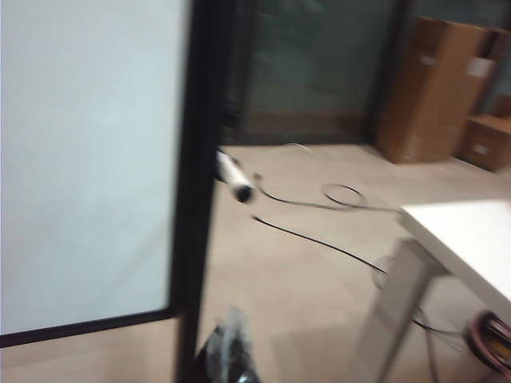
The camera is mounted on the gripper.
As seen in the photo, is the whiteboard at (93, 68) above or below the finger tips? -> above
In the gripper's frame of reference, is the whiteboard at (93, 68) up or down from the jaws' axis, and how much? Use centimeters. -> 2.1 cm up
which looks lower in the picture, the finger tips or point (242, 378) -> point (242, 378)
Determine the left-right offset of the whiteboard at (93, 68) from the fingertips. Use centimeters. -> 11.2 cm left
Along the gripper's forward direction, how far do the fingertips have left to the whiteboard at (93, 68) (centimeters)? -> 19.7 cm
